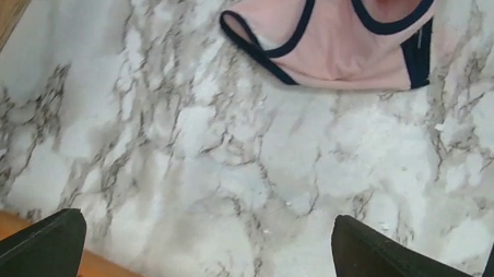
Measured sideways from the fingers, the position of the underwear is 107 millimeters right.
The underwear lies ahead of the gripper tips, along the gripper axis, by 240 millimeters.
